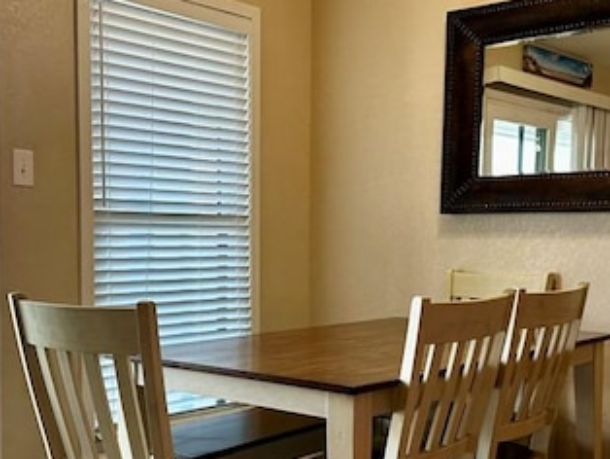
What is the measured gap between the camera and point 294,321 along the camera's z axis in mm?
3877

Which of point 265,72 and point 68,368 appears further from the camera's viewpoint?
point 265,72

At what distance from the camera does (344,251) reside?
150 inches

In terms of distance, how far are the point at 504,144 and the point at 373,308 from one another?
0.91 meters

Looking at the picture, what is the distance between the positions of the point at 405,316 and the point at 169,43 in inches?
57.4

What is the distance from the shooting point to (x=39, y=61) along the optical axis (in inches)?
113

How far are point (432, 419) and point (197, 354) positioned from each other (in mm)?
647

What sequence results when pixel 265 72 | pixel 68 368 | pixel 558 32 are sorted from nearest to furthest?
pixel 68 368, pixel 558 32, pixel 265 72

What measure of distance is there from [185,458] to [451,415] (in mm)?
722

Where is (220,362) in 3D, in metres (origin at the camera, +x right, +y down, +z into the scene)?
(-0.21, 0.34, 2.09)

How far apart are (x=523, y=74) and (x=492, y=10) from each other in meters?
0.28

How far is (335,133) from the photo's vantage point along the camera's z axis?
387 cm

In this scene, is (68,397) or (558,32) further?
(558,32)

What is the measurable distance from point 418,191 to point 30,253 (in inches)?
63.4

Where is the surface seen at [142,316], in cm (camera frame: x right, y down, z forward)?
(-31, 17, 159)

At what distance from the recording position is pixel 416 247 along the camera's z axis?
3.57 meters

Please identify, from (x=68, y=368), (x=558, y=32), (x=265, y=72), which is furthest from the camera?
(x=265, y=72)

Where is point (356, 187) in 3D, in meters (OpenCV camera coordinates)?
(0.23, -0.18, 3.79)

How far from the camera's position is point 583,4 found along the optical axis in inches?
122

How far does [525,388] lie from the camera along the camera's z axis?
2349 millimetres

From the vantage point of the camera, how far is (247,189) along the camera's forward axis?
365 centimetres

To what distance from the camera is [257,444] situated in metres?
2.41

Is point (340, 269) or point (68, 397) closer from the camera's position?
point (68, 397)
